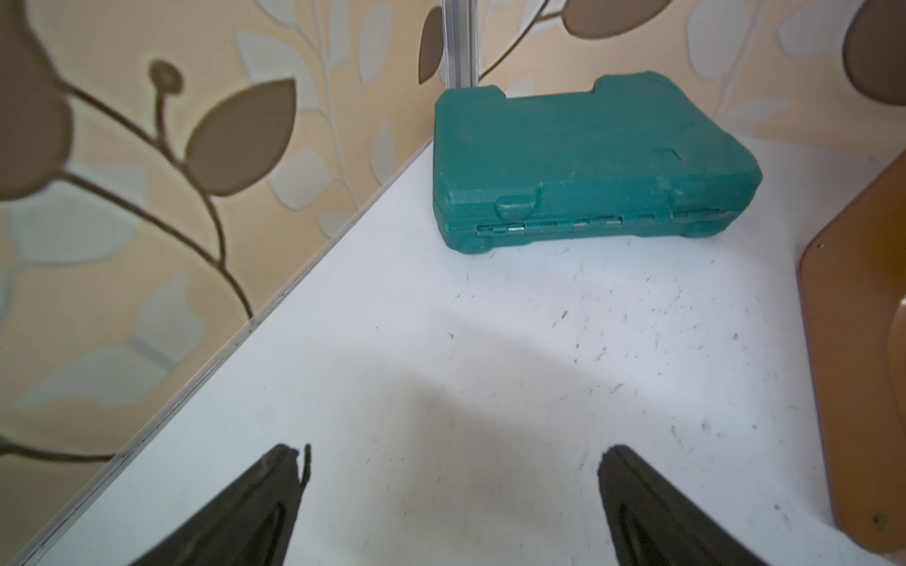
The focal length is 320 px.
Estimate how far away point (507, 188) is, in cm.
23.0
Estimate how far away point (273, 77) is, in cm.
23.9
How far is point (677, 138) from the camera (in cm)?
25.3
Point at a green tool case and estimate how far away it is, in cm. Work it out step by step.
Location: (588, 161)
Opposite edges: (433, 171), (746, 149)
Span in the image = √((746 - 433)² + (171 - 149)²) = 314 px
Physical span ≈ 23.7 cm
Depth = focal length × physical span / span in the image = 320 × 23.7 / 314 = 24.2 cm
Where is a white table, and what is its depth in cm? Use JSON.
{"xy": [442, 343], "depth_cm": 21.8}
